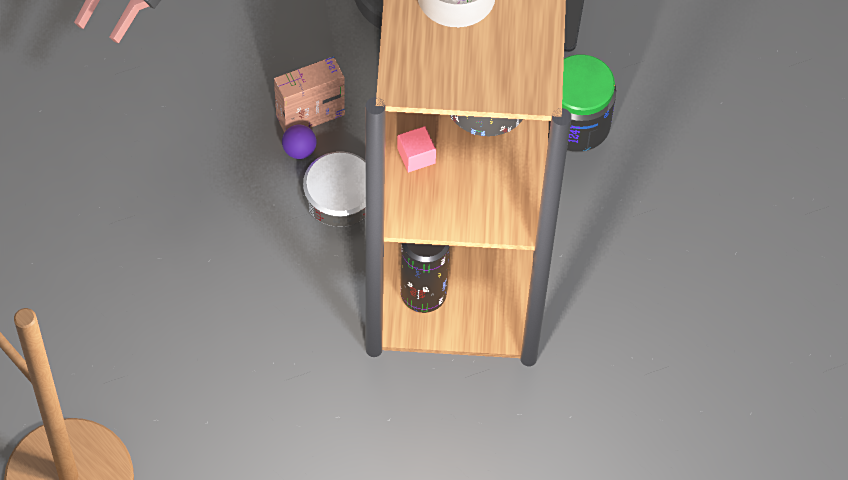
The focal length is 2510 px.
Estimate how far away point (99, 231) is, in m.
2.892
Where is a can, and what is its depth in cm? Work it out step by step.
Position in the image: (424, 276)
Endpoints: (401, 277), (447, 278)
Apparent size = sqrt((447 - 401)^2 + (278 - 277)^2) = 46 px
Physical size: about 5.1 cm
Depth = focal length * physical size / apparent size = 2510 * 5.1 / 46 = 278.3 cm
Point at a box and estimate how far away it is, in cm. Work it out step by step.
Position in the image: (310, 95)
Endpoints: (276, 108), (343, 84)
Apparent size = sqrt((343 - 276)^2 + (108 - 84)^2) = 71 px
Physical size: about 8.3 cm
Depth = focal length * physical size / apparent size = 2510 * 8.3 / 71 = 293.4 cm
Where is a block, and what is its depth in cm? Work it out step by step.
Position in the image: (416, 149)
Endpoints: (410, 131), (422, 167)
Apparent size = sqrt((422 - 410)^2 + (167 - 131)^2) = 38 px
Physical size: about 4.0 cm
Depth = focal length * physical size / apparent size = 2510 * 4.0 / 38 = 264.2 cm
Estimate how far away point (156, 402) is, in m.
2.794
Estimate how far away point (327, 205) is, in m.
2.874
